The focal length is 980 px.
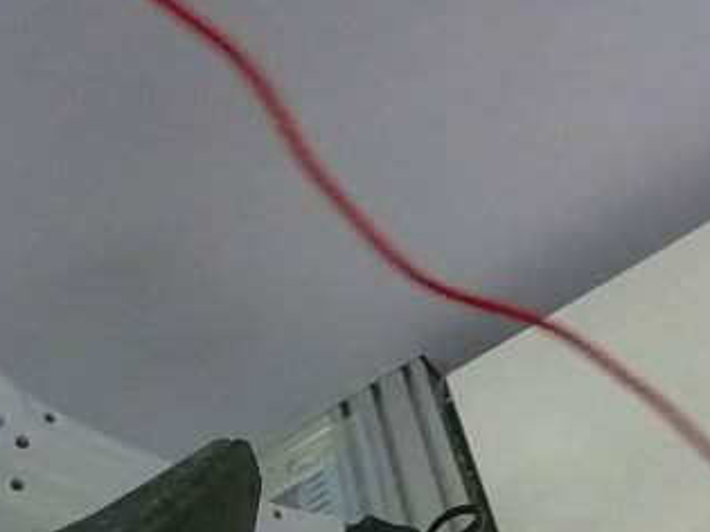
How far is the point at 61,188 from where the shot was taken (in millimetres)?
689

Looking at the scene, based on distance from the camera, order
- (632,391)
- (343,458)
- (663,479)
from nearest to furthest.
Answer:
(663,479), (632,391), (343,458)

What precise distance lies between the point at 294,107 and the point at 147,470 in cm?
31.3

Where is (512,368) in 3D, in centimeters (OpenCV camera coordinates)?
(12.0, 7.7, 72.3)

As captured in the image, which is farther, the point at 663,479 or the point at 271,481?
the point at 271,481

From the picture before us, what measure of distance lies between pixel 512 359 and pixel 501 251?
88 mm

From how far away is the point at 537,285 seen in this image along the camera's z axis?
0.78m

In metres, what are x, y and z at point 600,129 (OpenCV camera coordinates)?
(0.184, -0.101, 0.716)

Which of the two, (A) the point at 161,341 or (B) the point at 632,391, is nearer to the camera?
(B) the point at 632,391

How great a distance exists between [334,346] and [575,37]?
300 millimetres

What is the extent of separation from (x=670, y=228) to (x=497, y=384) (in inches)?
7.72

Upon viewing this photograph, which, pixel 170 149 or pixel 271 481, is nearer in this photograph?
pixel 170 149

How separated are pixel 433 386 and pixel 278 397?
12.9cm

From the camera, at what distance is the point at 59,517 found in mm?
413

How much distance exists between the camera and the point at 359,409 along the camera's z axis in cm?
79.4

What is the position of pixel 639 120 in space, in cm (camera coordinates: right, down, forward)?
(21.3, -10.9, 71.7)

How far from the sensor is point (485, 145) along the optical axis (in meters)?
0.71

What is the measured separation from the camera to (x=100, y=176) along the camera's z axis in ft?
2.26

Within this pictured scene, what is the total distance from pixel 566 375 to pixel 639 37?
24.6 cm

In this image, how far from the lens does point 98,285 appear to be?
72.9cm

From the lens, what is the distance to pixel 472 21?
0.66m

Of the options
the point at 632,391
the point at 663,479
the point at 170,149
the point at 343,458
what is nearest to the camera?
the point at 663,479

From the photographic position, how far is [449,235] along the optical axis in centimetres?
74.6
